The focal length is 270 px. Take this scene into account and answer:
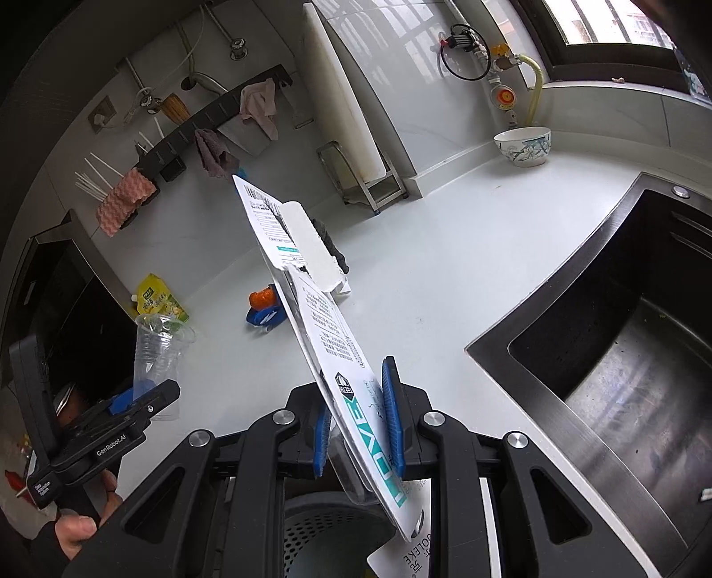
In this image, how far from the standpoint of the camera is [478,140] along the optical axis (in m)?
0.466

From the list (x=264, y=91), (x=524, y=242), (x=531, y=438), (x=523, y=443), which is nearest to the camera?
(x=523, y=443)

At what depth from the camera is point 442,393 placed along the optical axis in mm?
180

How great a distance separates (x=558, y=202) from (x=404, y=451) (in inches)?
14.39

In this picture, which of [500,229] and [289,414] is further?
[500,229]

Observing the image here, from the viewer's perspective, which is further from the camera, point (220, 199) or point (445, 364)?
point (220, 199)

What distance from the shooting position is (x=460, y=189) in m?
0.429

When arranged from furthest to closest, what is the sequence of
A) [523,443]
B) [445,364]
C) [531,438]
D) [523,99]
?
[523,99] > [445,364] > [531,438] > [523,443]

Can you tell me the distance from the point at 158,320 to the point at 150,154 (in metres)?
0.549

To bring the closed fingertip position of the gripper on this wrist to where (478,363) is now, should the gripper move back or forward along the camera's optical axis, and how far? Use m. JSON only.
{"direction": "forward", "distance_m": 0.054}

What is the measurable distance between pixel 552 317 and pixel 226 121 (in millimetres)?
713

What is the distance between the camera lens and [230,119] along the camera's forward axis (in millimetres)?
492

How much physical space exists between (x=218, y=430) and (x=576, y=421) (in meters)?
0.331

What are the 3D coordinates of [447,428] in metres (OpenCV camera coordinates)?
(0.026, 0.037, 0.072)

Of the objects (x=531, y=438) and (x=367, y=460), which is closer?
(x=367, y=460)

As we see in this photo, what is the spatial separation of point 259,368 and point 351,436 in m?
0.273

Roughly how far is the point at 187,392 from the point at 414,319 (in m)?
0.363

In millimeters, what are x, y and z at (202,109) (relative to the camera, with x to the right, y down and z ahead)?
(-362, -454, 439)

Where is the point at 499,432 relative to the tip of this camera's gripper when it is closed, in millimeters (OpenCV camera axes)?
(85, 42, 8)

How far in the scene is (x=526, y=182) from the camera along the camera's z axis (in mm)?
344

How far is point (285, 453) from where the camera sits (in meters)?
0.066

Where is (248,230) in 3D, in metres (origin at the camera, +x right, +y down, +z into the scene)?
(-0.285, -0.192, 0.659)

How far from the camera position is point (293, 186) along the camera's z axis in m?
0.637

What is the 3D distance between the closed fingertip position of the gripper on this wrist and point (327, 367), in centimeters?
5.0

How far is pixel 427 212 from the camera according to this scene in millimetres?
418

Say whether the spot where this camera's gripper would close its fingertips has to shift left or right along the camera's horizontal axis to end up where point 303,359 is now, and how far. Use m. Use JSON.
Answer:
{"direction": "left", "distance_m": 0.060}

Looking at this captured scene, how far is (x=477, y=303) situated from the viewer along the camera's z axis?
8.90 inches
